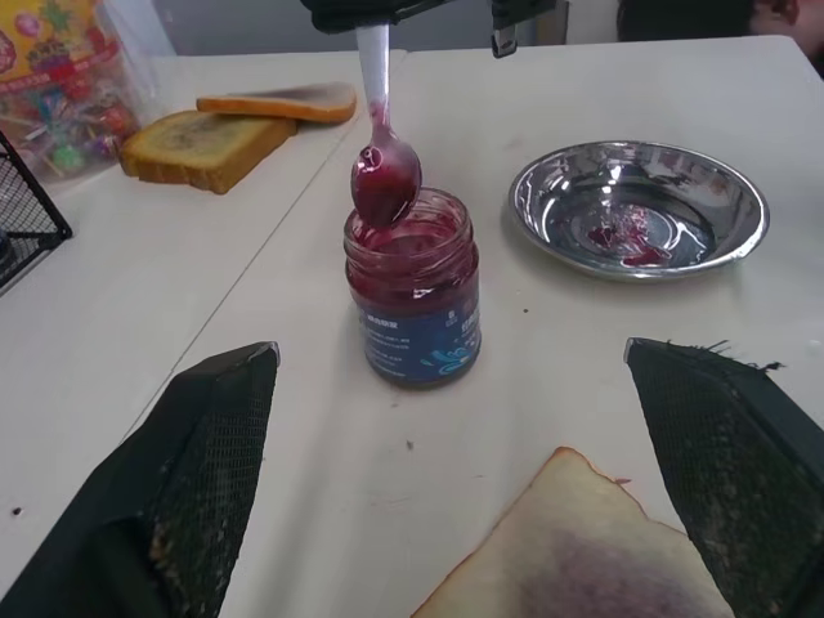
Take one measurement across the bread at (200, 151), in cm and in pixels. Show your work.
True size ≈ 12.4 cm
Opposite edges: (126, 145), (264, 157)
Size in the image = √((264 − 126)² + (157 − 145)²) = 139 px
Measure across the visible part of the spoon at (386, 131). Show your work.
True size ≈ 8.4 cm
Opposite edges: (386, 25), (386, 225)
Size in the image = 225 − 25 = 200 px
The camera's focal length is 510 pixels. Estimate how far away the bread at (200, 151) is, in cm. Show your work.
Depth = focal length × true size / size in the image = 510 × 12.4 / 139 = 45.5 cm
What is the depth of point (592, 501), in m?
0.184
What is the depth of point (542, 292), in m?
0.281
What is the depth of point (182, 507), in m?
0.061
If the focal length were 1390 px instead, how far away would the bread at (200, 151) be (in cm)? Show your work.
Depth = focal length × true size / size in the image = 1390 × 12.4 / 139 = 124.0 cm
